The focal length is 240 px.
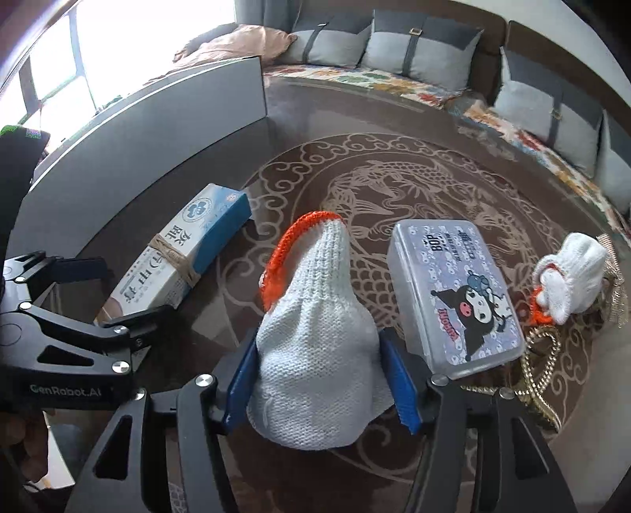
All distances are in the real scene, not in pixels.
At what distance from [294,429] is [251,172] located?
0.215 m

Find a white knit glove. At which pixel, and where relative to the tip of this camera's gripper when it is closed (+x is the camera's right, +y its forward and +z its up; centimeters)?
[316, 355], offset (-0.2, -4.5, 0.6)

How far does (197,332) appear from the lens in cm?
12.9

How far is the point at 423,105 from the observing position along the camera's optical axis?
36.3 centimetres

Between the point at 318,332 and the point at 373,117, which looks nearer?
the point at 318,332

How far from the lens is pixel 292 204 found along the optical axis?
0.187m

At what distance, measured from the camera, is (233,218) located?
0.158 metres

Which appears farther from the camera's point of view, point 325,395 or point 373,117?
point 373,117

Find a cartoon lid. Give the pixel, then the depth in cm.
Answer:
[454, 292], 10.4 cm

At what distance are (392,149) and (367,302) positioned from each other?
0.192 m

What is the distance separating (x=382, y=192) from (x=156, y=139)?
0.806 ft

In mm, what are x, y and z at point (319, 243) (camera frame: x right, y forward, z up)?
(0, 113, 13)

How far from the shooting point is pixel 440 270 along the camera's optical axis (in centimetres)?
11.1

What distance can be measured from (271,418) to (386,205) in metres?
0.168

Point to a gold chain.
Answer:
[540, 367]

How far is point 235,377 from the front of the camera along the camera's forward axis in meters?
0.077

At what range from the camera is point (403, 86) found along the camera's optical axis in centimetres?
68.9

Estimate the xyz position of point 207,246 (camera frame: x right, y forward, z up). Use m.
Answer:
(-0.071, 0.143, 0.016)

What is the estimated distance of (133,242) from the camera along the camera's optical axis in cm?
17.2
